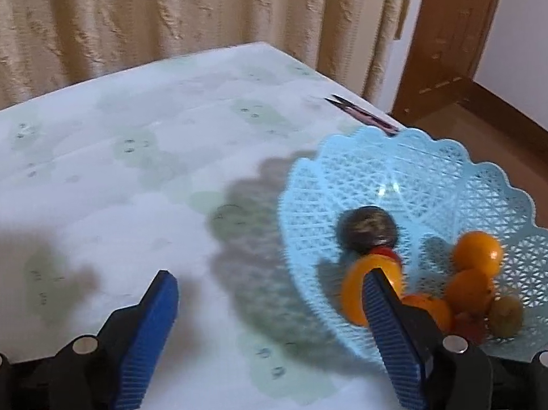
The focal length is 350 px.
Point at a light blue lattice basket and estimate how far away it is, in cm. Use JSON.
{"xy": [438, 196], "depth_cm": 27.4}
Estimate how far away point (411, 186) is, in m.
0.279
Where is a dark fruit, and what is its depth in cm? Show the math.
Pixel: (366, 229)
Edges: (338, 236), (395, 223)
Size in pixels = sqrt((395 - 338)^2 + (236 - 223)^2) = 58 px
Physical size ≈ 4.2 cm
Depth = focal length * physical size / size in pixels = 350 * 4.2 / 58 = 25.3 cm
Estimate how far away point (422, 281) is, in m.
0.232
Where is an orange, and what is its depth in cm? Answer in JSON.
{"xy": [476, 250], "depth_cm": 21.7}
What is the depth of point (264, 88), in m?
0.419
